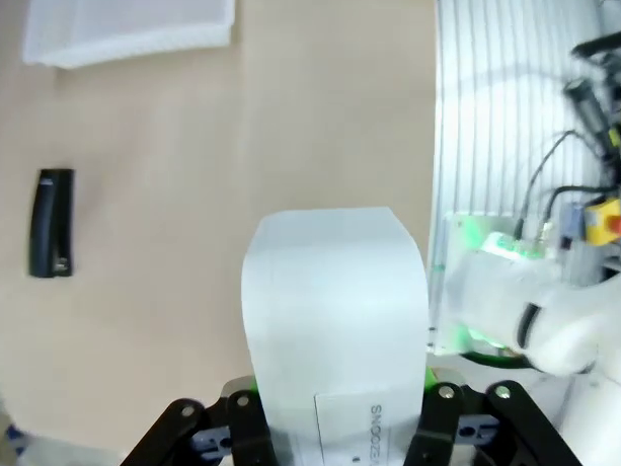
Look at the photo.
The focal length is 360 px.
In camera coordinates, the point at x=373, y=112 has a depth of 372mm.
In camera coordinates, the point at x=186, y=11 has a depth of 329mm.
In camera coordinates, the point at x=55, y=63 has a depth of 289mm.
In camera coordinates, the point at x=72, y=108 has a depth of 331mm.
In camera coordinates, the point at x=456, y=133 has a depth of 531mm.
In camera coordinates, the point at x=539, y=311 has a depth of 371mm.
